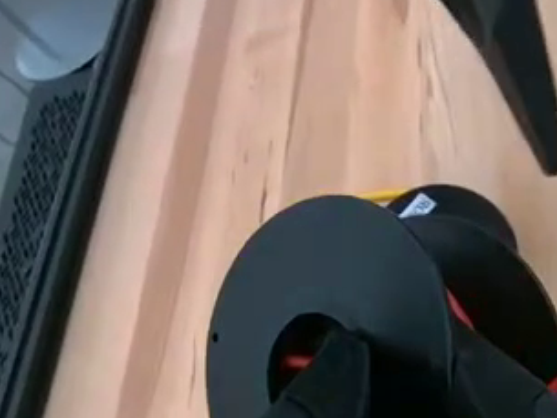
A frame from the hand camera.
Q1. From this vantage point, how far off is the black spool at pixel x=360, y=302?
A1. 9.9 centimeters

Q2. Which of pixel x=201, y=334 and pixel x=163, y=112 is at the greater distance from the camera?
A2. Pixel x=163, y=112

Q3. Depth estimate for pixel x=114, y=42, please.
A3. 48.8 centimeters

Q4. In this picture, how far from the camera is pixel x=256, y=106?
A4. 41.2 centimeters

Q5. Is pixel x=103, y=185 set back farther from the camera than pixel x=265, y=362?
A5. Yes

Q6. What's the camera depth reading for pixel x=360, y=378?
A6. 7.6 centimeters

